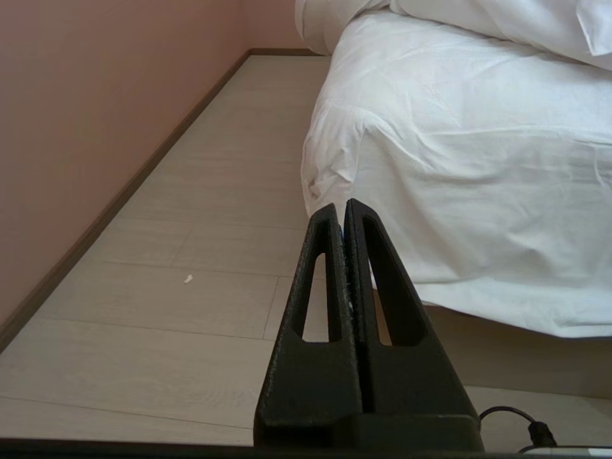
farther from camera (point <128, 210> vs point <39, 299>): Point <128, 210>
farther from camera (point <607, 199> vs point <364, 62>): Point <364, 62>
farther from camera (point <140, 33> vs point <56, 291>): Point <140, 33>
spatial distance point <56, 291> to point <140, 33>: 91.1 cm
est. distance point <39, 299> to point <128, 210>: 40.1 cm
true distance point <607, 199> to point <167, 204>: 115.9 cm
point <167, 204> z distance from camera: 132.3 cm
